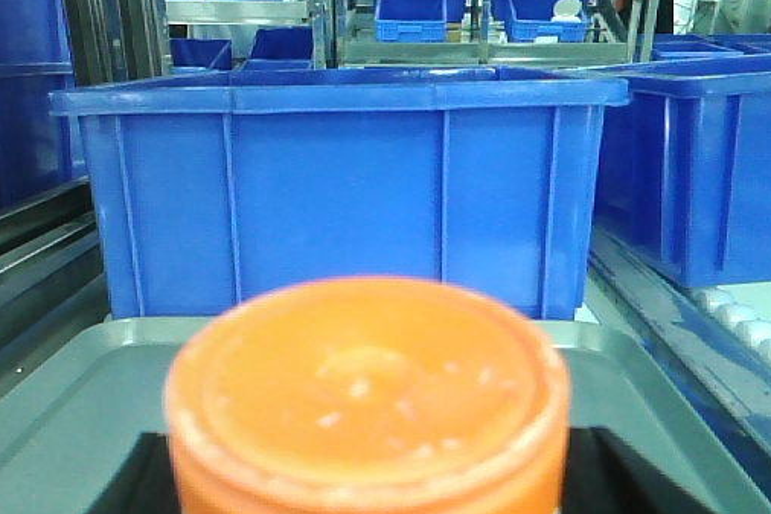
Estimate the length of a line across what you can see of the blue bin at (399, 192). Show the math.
Physical size ≈ 32.1 cm
Endpoints: (93, 192), (591, 193)
Size in the image = √((591 - 93)² + (193 - 192)²) = 498 px
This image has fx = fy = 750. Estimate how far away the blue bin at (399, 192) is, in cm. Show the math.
Distance from the camera = focal length · physical size / size in the image = 750 · 32.1 / 498 = 48.3 cm
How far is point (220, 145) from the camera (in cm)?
47.7
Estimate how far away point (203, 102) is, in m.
0.46
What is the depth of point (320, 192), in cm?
48.8
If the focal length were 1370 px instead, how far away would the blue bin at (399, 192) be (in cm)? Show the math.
Distance from the camera = focal length · physical size / size in the image = 1370 · 32.1 / 498 = 88.3 cm
